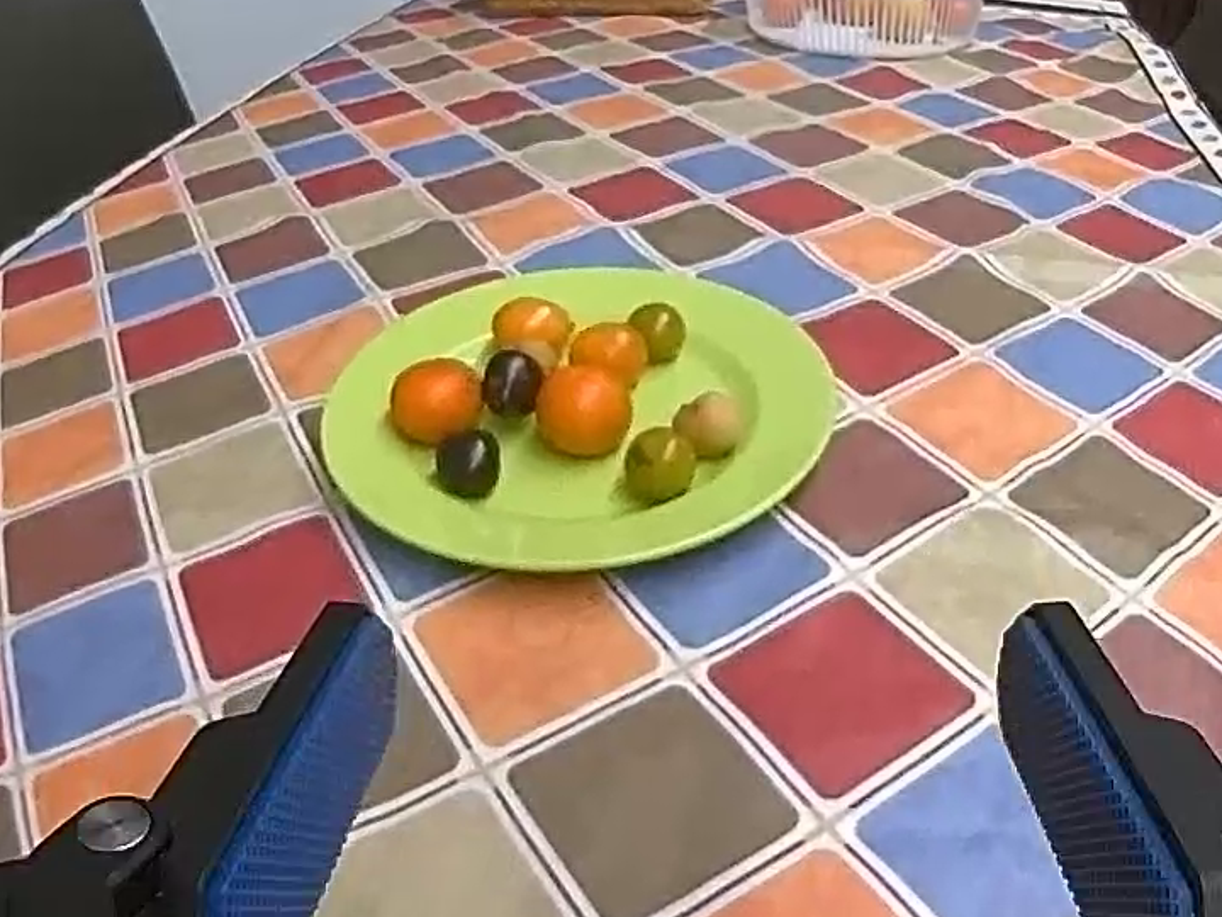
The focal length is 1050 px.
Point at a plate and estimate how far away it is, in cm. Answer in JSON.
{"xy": [555, 511], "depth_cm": 40.1}
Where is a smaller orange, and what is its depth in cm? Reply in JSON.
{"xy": [620, 350], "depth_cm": 46.2}
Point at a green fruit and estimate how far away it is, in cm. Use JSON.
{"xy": [659, 459], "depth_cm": 39.4}
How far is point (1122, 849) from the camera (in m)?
0.082
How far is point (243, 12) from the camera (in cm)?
160.4
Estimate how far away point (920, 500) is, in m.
0.410
